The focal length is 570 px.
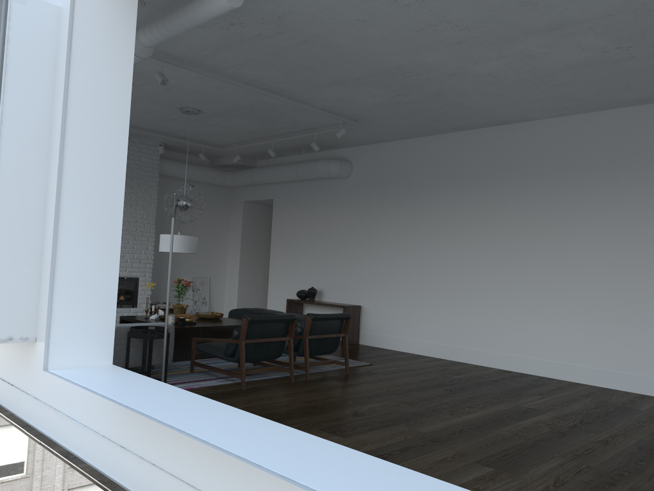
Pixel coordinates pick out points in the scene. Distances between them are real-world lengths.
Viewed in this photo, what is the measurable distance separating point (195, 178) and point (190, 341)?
185 inches

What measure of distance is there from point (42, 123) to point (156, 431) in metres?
2.41

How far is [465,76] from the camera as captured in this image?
5.81 metres

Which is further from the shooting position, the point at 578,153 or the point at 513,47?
the point at 578,153

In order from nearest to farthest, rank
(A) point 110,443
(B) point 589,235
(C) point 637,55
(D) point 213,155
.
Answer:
(A) point 110,443 → (C) point 637,55 → (B) point 589,235 → (D) point 213,155

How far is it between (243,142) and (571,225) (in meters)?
5.39

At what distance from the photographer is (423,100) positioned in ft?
22.0

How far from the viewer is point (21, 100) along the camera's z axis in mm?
3846

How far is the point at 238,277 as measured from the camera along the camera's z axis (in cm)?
1141

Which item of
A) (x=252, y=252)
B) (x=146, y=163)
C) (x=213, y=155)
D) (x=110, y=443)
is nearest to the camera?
(x=110, y=443)

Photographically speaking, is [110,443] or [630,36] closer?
[110,443]

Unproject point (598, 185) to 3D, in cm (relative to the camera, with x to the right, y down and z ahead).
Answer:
(320, -71, 668)

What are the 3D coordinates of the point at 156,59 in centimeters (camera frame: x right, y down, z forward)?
(-168, -183, 557)

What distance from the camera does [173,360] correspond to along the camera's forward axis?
651 cm

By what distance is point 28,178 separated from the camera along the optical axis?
3.88m

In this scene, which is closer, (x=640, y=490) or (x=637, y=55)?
(x=640, y=490)

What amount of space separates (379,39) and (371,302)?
15.8 feet

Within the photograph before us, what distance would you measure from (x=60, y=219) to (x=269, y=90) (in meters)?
4.15

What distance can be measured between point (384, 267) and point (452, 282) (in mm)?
1239

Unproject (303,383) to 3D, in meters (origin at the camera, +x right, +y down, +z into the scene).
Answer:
(-0.24, 1.40, 5.75)

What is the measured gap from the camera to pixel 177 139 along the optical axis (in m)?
9.36

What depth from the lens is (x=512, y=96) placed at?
6.36 metres

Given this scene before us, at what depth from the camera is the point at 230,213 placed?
11728mm
